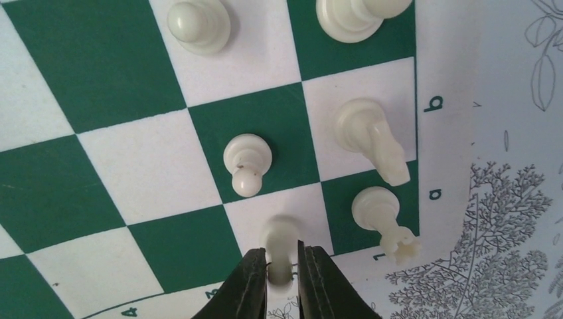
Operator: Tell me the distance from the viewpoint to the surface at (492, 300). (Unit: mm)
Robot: about 146 millimetres
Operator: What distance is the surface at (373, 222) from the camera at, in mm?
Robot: about 104 millimetres
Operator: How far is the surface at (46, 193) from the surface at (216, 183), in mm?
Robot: about 58 millimetres
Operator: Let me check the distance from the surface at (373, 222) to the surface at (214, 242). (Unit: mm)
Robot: about 61 millimetres
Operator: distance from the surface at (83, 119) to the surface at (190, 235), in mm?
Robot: about 54 millimetres
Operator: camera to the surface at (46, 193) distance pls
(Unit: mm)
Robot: about 97 millimetres
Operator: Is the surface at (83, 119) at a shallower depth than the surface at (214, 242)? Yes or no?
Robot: yes
